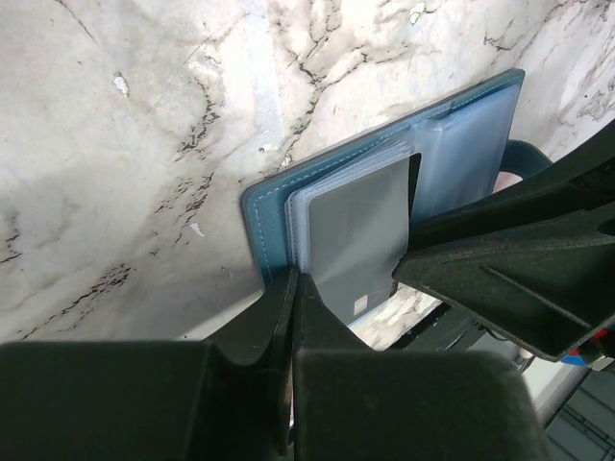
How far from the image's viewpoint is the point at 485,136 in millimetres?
181

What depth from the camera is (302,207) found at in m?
0.127

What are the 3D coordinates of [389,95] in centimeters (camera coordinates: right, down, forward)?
(2.9, -5.2, 13.9)

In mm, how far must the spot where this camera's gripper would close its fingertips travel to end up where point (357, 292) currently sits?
40

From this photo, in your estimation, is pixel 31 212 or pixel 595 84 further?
pixel 595 84

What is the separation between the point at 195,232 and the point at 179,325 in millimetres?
37

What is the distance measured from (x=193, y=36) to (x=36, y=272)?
0.069 meters

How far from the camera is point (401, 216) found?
6.45 inches

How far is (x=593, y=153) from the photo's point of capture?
15.9cm

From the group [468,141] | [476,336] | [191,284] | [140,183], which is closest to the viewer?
[140,183]

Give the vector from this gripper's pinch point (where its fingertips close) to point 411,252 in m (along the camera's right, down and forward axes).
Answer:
(0.051, -0.011, 0.016)

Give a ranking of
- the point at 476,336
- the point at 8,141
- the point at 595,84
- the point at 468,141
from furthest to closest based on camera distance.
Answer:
1. the point at 476,336
2. the point at 595,84
3. the point at 468,141
4. the point at 8,141

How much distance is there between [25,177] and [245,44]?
2.35 inches

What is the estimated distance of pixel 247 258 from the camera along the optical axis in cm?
13.6

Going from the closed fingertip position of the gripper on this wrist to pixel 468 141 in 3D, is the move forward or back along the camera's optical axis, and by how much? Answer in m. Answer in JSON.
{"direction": "forward", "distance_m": 0.023}

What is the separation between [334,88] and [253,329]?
80 mm

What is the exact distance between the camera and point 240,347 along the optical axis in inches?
2.96

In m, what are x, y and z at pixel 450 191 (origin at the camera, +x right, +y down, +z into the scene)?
(0.068, -0.021, 0.183)

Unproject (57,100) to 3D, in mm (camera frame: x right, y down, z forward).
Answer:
(-52, -28, 77)

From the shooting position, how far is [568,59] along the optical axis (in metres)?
0.218

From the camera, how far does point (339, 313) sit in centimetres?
17.7

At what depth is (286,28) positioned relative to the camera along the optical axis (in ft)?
0.330

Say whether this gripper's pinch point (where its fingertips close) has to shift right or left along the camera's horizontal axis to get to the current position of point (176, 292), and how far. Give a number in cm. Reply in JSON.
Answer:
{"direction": "left", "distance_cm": 3.8}

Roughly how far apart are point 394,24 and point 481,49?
60 mm

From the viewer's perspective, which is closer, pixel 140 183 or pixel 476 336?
pixel 140 183

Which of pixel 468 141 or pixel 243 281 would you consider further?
pixel 468 141
